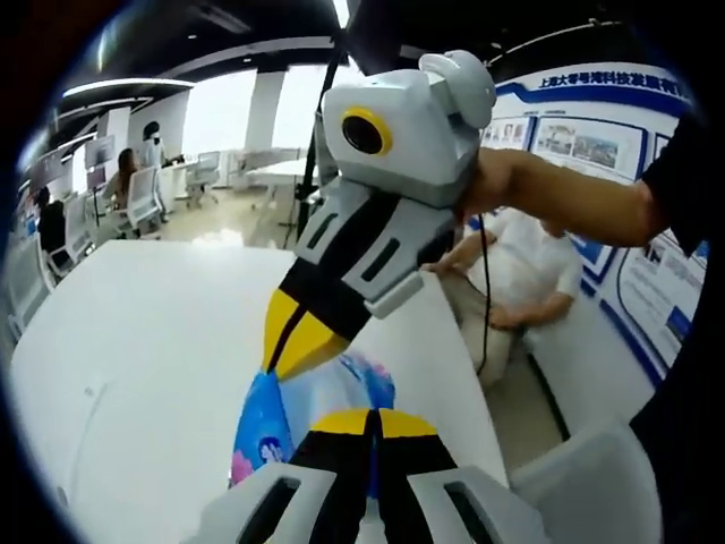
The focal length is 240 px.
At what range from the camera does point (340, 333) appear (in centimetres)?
11.3

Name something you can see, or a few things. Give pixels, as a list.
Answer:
- packet (297,410)

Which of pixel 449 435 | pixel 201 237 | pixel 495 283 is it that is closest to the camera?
pixel 449 435

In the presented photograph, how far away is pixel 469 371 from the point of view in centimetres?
34.9

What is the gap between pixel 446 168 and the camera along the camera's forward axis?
92 mm

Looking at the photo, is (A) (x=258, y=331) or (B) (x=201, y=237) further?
(B) (x=201, y=237)

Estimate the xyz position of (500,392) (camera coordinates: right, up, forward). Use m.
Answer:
(0.776, -0.590, 1.257)

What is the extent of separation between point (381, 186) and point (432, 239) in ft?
0.145

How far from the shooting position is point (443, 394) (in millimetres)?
306

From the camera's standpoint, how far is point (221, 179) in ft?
10.753

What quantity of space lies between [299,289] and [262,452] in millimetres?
90

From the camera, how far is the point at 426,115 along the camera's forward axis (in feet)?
0.238

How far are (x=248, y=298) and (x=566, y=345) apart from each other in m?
1.727

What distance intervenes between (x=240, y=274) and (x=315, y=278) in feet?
1.313

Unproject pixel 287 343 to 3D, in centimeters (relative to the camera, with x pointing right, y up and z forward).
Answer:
(-4.6, -2.4, 11.8)

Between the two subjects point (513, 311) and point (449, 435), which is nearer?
point (449, 435)

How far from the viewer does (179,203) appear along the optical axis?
2.839 metres

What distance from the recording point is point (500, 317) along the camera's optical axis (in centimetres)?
74.5
